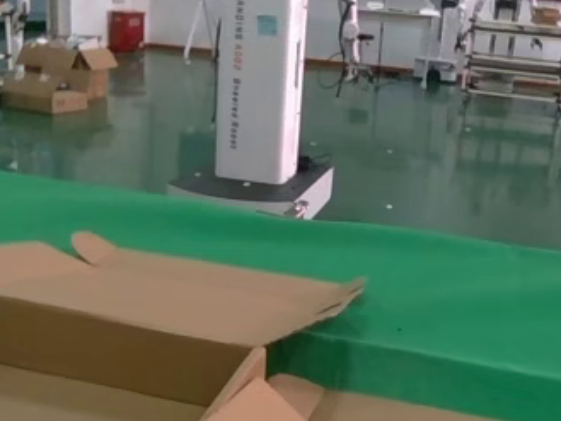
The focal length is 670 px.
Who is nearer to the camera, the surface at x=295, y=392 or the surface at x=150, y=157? the surface at x=295, y=392
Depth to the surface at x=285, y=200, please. 2.59 m
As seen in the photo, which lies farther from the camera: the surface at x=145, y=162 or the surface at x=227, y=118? the surface at x=145, y=162
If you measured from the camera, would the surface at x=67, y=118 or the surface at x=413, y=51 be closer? the surface at x=67, y=118
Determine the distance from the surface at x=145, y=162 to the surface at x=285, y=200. 1.56 m
